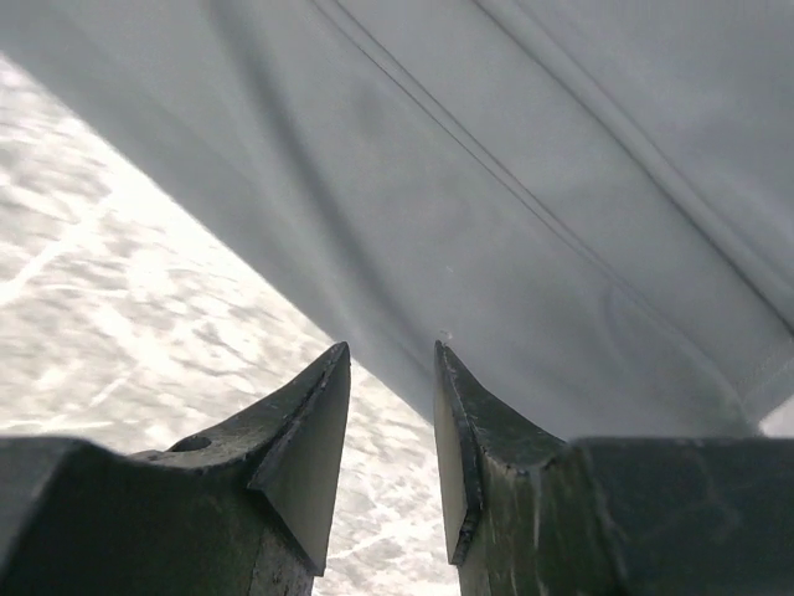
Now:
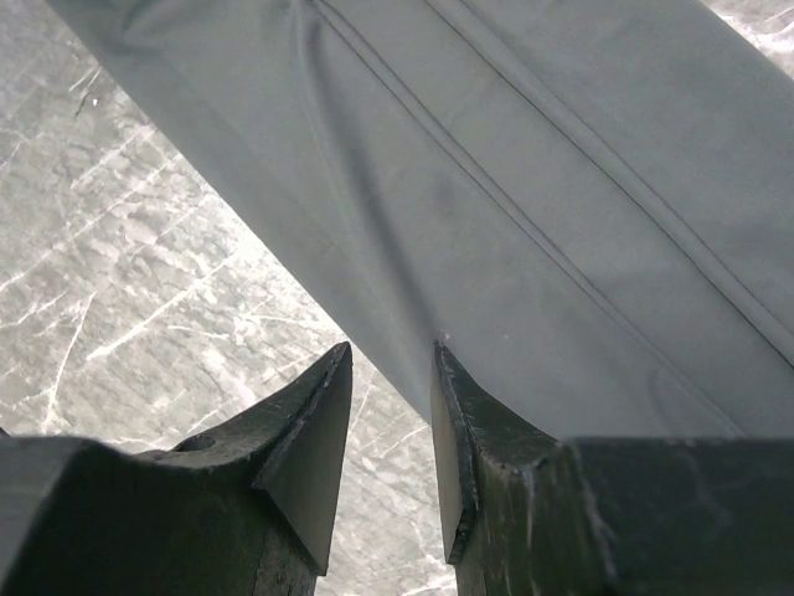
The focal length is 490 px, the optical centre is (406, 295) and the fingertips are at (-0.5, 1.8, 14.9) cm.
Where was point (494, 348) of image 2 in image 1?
[437, 284]
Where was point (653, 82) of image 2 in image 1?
out of view
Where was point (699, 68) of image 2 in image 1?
out of view
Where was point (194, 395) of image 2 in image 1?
[90, 364]
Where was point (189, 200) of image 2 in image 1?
[45, 126]
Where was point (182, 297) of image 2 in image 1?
[58, 249]
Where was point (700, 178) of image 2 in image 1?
[653, 73]
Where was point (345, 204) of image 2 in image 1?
[248, 124]
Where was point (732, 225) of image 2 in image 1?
[686, 126]
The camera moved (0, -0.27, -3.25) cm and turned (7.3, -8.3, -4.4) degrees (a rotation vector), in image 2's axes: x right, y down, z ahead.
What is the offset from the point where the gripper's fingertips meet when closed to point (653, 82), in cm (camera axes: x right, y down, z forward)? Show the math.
In image 1: out of view, so can't triangulate
Depth ≈ 22.7 cm
Right of the camera ≈ 11.6 cm
Down from the camera ≈ -10.0 cm
Offset = (right, down, depth) − fingertips = (11.6, -10.0, 22.7) − (-0.5, 1.8, 14.9) = (12.1, -11.8, 7.8) cm
Is that point where the fingertips would close? no
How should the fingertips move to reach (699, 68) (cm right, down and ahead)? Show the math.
In image 1: out of view, so can't triangulate
Depth ≈ 22.2 cm
Right of the camera ≈ 13.4 cm
Down from the camera ≈ -10.4 cm
Offset = (right, down, depth) − fingertips = (13.4, -10.4, 22.2) − (-0.5, 1.8, 14.9) = (13.9, -12.2, 7.3) cm
Is that point where the fingertips would close? no
